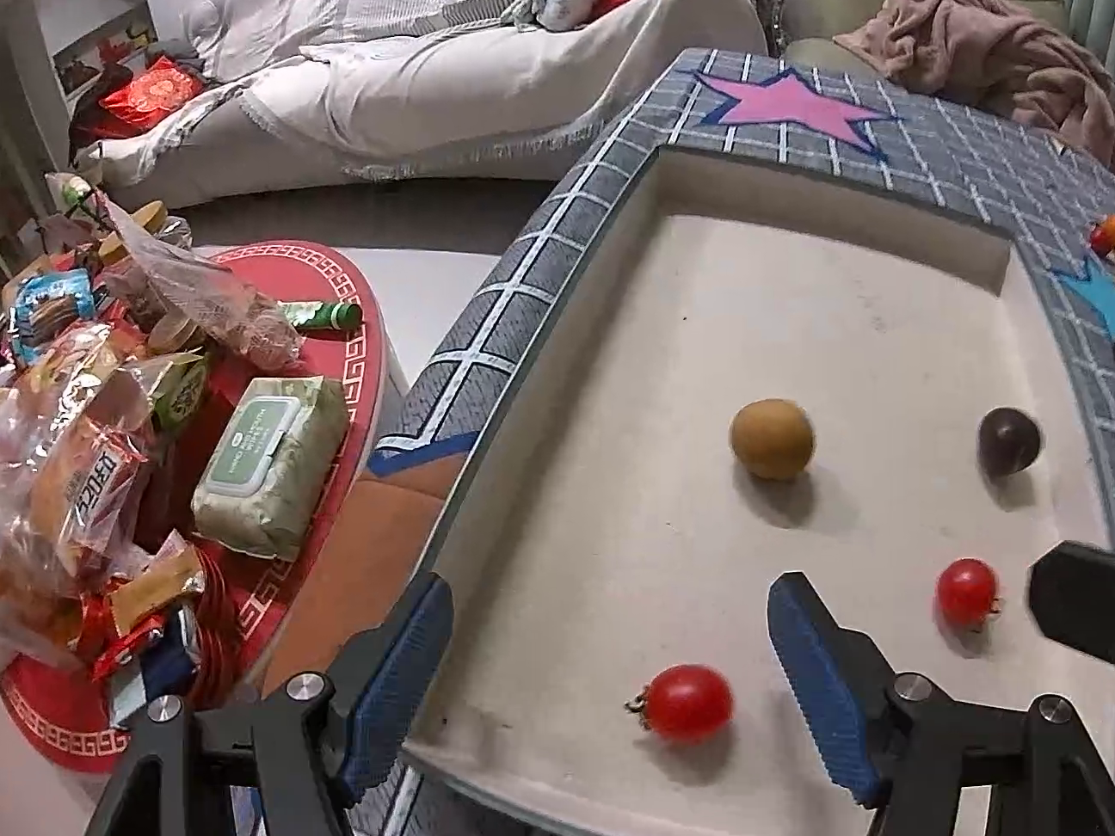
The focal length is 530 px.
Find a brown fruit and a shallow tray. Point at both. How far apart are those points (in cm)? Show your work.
Brown fruit: at (768, 436), depth ≈ 15.3 cm
Shallow tray: at (606, 544), depth ≈ 15.9 cm
Offset across the image ≈ 5.8 cm
Depth offset = 15.9 - 15.3 = 0.6 cm
Distance = sqrt(offset across the image^2 + depth offset^2) = sqrt(5.8^2 + 0.6^2) = 5.8 cm
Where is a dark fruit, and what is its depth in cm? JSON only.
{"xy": [1007, 436], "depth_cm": 15.2}
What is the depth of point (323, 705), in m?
0.07
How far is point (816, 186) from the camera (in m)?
0.24
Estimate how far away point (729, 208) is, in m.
0.26
